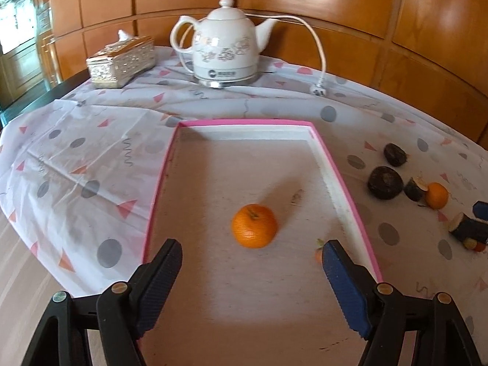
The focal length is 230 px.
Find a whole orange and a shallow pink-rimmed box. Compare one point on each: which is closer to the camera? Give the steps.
Whole orange: pixel (254, 225), depth ≈ 17.7 cm
Shallow pink-rimmed box: pixel (250, 323), depth ≈ 15.0 cm
Depths: 15.0 < 17.7
Closer to the camera: shallow pink-rimmed box
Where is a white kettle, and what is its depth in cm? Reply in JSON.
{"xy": [227, 45], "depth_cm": 38.0}
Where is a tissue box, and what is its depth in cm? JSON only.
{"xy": [115, 64], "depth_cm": 41.2}
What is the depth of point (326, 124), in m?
0.359
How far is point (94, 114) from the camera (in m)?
0.365
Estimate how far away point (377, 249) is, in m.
0.203
